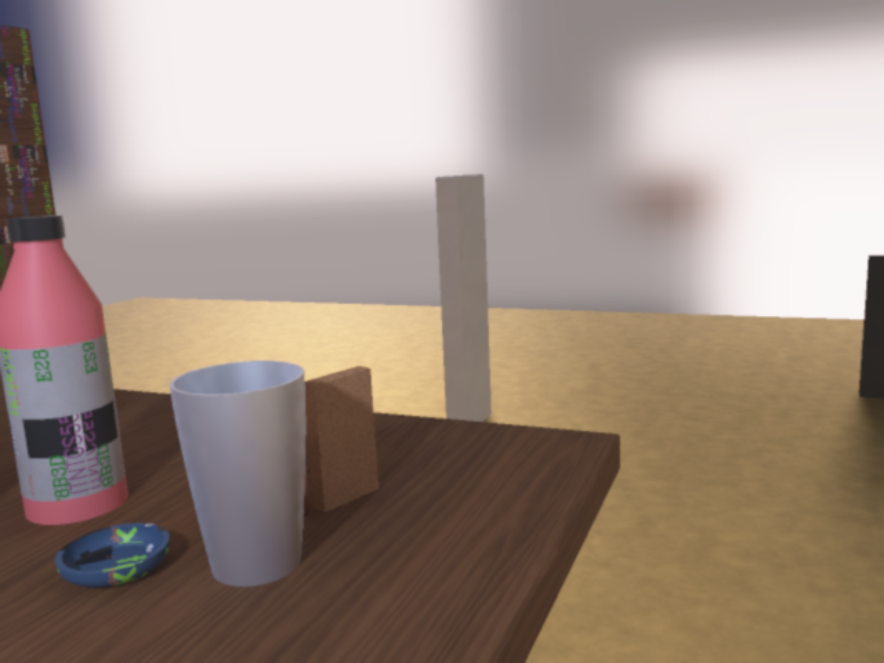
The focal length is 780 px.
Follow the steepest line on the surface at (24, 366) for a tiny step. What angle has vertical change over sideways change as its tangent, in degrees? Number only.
90

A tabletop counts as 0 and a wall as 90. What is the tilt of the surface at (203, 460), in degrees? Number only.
85

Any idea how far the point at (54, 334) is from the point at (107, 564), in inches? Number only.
5.3

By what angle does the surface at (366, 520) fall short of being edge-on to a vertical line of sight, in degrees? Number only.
90

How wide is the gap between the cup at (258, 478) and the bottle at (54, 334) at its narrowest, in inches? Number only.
3.9

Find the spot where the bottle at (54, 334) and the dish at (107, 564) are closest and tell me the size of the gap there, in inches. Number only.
2.0

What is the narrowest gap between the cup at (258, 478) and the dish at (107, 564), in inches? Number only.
0.8

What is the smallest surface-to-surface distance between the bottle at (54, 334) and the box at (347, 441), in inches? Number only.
4.9

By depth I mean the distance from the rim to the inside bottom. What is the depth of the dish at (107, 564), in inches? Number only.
0.4

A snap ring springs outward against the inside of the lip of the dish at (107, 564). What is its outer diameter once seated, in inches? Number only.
1.9

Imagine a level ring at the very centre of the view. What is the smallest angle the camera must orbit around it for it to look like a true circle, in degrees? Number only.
78

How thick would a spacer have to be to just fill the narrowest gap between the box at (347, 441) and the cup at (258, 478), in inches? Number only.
1.3

